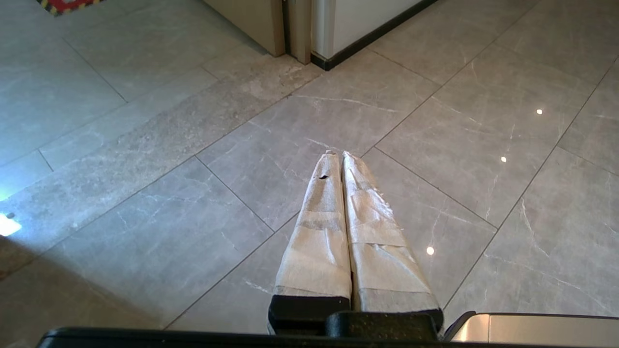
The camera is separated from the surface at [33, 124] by 1044 millimeters.
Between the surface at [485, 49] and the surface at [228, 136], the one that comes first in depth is the surface at [228, 136].
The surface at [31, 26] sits 1422 millimeters from the camera.
